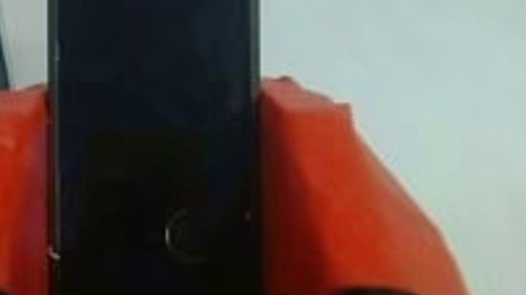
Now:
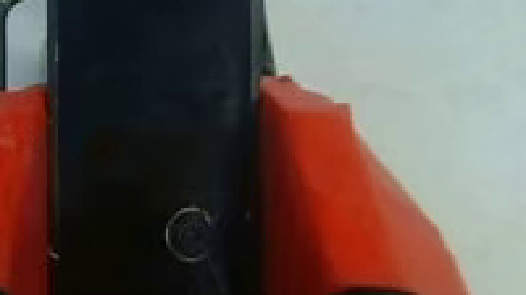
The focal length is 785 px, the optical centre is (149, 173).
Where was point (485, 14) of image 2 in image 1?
out of view
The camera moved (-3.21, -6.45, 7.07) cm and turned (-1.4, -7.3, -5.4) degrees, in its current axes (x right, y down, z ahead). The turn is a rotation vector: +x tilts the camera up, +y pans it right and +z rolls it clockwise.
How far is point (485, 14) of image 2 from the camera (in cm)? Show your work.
In image 1: out of view, so can't triangulate
Depth by eye ≈ 15.4 cm
